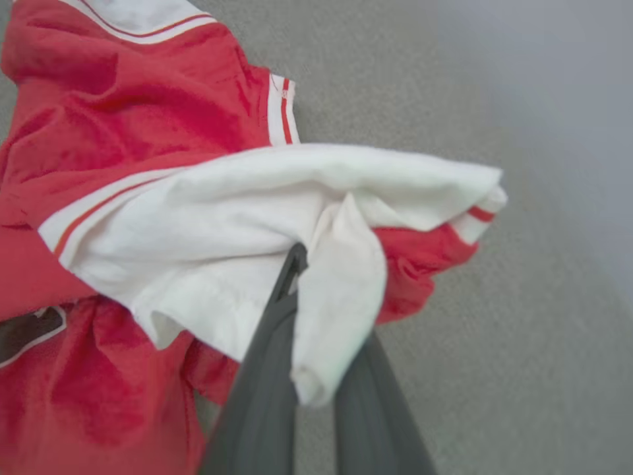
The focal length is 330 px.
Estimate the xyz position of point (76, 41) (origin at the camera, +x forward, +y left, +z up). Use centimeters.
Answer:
(18.0, 14.2, 11.6)

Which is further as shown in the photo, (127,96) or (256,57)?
(256,57)

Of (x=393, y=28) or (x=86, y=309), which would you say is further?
(x=393, y=28)

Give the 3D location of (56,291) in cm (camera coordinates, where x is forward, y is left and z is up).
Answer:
(14.6, 12.2, -2.5)

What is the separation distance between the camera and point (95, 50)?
0.181 meters

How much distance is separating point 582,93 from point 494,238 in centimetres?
22.2

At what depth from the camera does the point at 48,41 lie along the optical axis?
176 millimetres

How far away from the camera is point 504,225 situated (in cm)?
26.0

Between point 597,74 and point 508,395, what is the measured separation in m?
0.322

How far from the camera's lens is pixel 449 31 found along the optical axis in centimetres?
41.0

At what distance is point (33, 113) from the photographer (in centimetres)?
16.8

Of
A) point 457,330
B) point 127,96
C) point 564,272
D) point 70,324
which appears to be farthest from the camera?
point 564,272

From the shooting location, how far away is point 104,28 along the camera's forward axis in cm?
20.4

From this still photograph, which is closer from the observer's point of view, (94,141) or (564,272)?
(94,141)

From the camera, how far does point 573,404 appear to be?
24.2 cm

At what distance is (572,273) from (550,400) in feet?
0.347

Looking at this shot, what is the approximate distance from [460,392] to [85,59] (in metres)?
0.318

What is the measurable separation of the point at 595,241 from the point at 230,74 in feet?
1.547

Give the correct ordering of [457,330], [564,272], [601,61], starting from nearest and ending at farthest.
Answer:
[457,330]
[564,272]
[601,61]

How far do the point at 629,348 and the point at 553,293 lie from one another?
0.096 m

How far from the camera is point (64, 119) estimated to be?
169 mm

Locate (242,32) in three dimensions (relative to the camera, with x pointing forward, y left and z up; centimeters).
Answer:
(24.1, 5.6, 15.7)

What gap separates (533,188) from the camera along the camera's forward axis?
0.909ft
